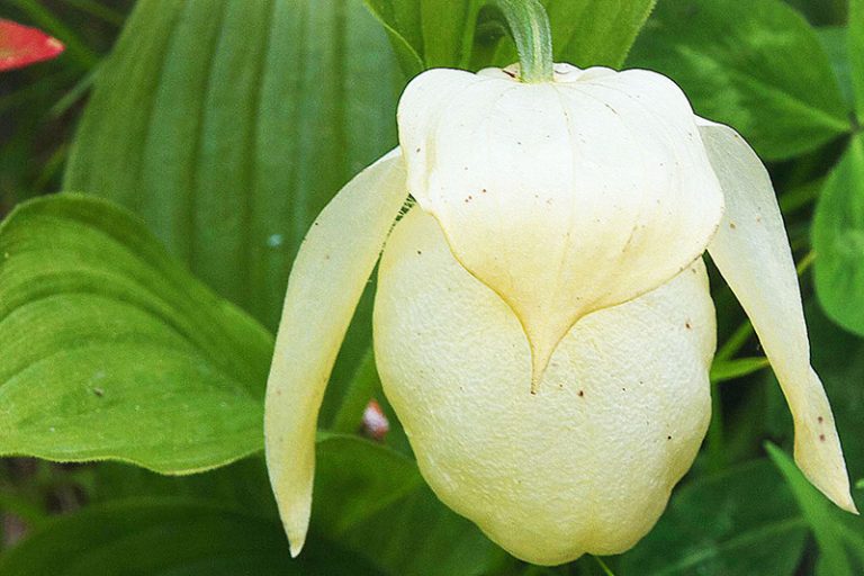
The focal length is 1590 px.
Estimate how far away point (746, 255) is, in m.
0.193
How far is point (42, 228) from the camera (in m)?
0.216
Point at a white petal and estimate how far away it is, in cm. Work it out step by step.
Location: (322, 326)
Endpoints: (291, 552), (383, 158)
Apparent size = √((383 − 291)² + (552 − 158)²) = 405 px
Actual size ≈ 5.0 cm
Distance = focal length × actual size / apparent size = 1590 × 5.0 / 405 = 19.6 cm
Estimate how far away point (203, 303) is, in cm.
24.5
